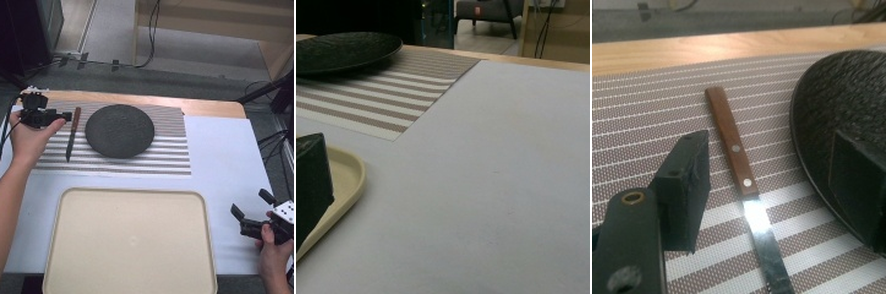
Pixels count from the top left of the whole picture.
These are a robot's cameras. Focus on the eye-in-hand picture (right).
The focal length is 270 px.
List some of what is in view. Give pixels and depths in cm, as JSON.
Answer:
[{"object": "knife", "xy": [732, 143], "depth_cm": 20.2}]

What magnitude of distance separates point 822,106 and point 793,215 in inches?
3.91

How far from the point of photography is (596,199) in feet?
0.570

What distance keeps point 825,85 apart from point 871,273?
0.155 m

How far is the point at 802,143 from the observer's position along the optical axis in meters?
0.198

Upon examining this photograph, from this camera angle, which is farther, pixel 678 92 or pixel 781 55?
pixel 781 55

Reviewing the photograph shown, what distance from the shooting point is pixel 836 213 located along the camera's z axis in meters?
0.173

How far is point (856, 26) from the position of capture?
370 mm

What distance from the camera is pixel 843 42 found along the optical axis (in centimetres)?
34.6

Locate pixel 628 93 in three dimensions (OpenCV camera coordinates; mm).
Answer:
(-93, -45, 224)

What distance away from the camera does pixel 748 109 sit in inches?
9.21

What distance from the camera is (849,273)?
17.6cm

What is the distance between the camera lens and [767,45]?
0.315 meters

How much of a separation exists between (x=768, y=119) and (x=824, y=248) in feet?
0.365

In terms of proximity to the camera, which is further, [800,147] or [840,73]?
[840,73]

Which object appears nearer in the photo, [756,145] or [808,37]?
[756,145]

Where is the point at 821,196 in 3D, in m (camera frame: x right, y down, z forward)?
(0.055, 0.033, 0.177)

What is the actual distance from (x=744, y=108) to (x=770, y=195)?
8.1cm
